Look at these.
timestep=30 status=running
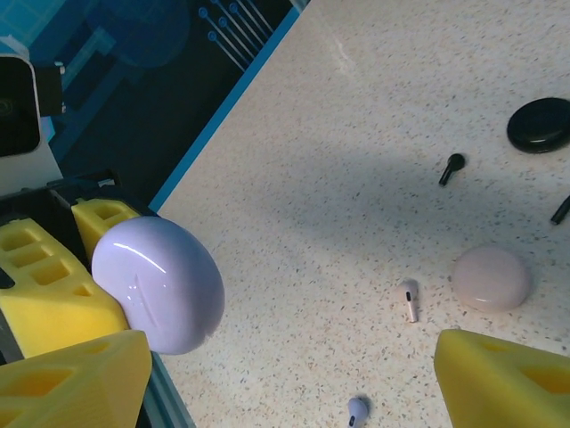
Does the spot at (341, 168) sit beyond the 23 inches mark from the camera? no
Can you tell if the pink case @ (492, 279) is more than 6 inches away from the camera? yes
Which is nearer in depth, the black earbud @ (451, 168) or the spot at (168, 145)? black earbud @ (451, 168)
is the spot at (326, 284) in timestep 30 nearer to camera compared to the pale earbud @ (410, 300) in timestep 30 no
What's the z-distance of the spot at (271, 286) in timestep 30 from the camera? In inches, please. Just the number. 15.3
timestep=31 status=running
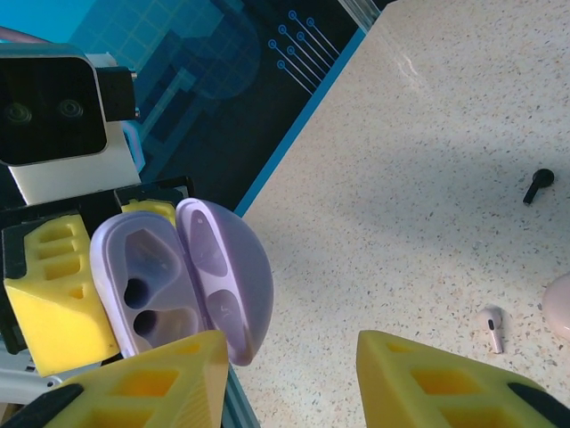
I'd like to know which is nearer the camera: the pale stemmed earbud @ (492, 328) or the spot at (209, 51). pale stemmed earbud @ (492, 328)
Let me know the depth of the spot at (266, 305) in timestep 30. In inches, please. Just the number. 14.9
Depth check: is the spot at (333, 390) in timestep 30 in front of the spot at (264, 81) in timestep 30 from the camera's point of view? yes
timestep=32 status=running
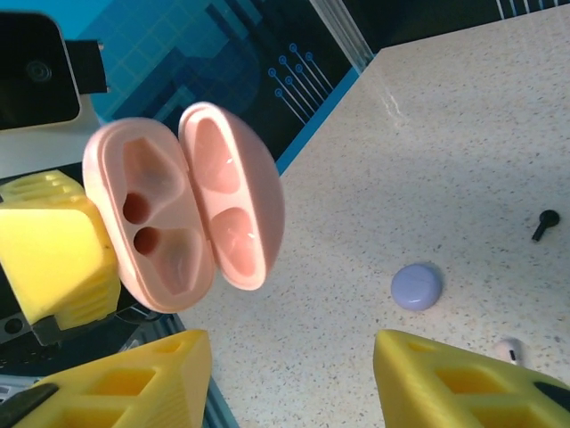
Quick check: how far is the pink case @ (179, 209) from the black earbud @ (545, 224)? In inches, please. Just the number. 13.6
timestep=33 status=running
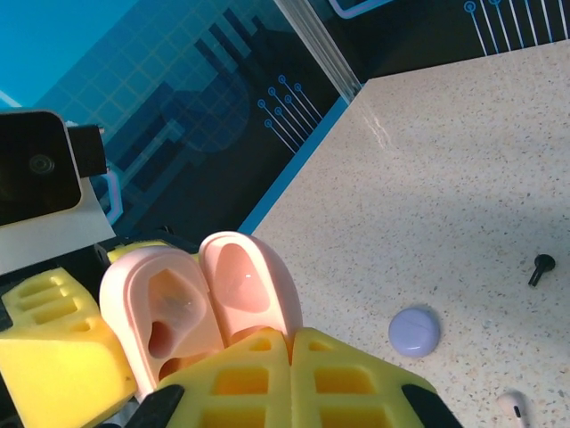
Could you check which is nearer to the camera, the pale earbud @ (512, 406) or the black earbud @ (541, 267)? pale earbud
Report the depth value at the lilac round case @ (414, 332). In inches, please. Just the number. 13.4
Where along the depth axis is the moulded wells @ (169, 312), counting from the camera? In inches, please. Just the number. 3.4
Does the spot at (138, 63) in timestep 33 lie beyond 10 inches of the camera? yes
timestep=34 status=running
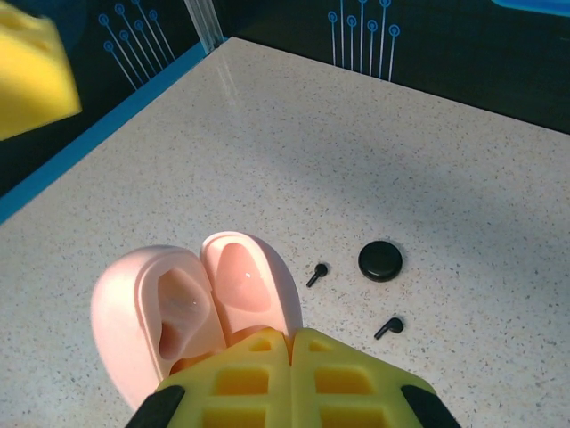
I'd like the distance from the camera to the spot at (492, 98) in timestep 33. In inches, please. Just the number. 19.6
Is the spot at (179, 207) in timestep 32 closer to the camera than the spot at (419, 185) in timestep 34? yes
